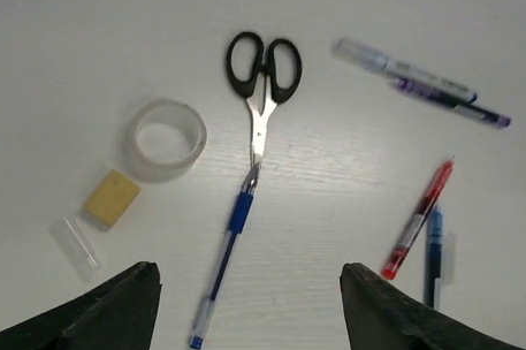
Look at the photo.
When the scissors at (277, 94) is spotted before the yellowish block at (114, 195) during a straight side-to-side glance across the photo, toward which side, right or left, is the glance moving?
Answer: left
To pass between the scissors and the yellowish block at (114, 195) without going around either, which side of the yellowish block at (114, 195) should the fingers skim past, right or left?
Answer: right
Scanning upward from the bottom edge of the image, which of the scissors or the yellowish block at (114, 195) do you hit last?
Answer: the scissors
